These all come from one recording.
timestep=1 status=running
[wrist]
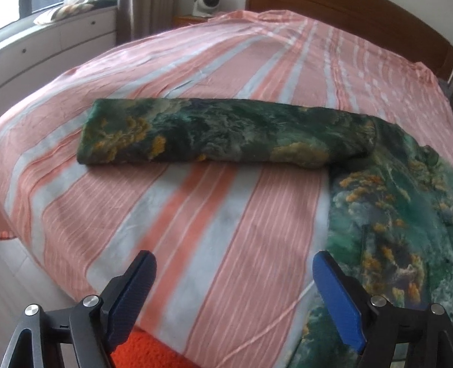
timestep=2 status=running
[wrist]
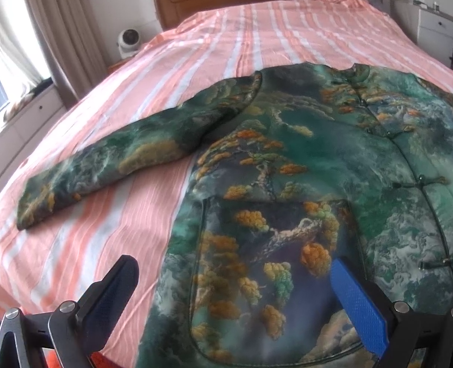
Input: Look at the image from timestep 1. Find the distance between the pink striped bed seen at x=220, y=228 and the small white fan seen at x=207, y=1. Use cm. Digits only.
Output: 217.7
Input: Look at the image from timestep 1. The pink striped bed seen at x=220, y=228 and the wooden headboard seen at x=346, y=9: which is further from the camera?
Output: wooden headboard
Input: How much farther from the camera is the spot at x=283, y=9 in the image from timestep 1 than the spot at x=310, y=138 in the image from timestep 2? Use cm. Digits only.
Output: 118.0
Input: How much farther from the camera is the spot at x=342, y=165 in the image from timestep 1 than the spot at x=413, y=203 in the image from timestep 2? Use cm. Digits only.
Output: 13.1
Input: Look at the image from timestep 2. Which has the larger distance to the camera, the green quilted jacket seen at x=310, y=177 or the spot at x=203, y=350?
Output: green quilted jacket seen at x=310, y=177
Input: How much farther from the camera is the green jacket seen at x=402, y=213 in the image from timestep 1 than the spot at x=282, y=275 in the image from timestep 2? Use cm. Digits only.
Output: 9.9
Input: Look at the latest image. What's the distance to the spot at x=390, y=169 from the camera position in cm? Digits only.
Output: 21.3
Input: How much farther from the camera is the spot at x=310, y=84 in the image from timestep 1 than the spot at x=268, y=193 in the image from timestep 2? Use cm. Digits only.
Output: 37.9
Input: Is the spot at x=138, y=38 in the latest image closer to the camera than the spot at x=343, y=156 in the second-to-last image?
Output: no
